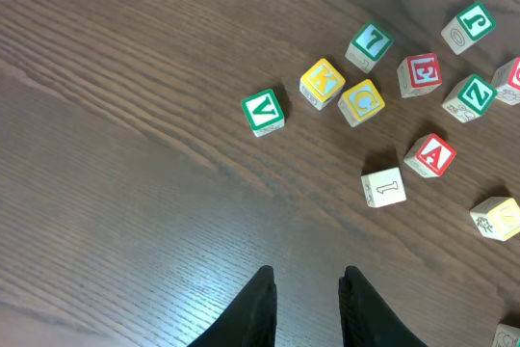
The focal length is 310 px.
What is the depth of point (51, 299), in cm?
28.5
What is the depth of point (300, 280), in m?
0.299
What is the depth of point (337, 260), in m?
0.301
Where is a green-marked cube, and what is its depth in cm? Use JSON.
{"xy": [261, 106], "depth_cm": 27.5}
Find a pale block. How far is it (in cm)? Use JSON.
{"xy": [383, 184], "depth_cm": 27.7}
